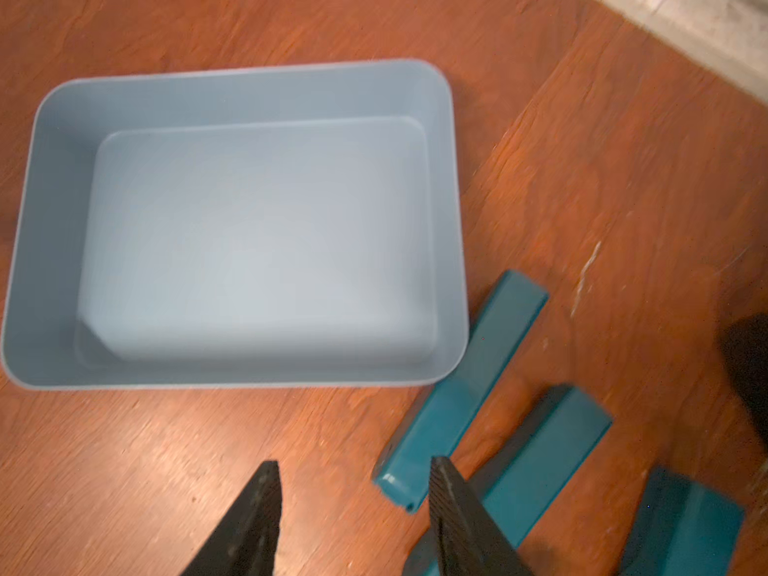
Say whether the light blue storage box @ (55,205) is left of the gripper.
yep
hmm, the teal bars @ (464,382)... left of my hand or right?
right
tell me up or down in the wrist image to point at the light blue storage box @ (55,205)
up
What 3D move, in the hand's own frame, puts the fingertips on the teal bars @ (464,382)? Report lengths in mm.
right 54 mm, then down 35 mm, then forward 81 mm
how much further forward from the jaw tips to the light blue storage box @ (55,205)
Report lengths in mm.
about 156 mm
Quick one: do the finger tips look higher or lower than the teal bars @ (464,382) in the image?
lower
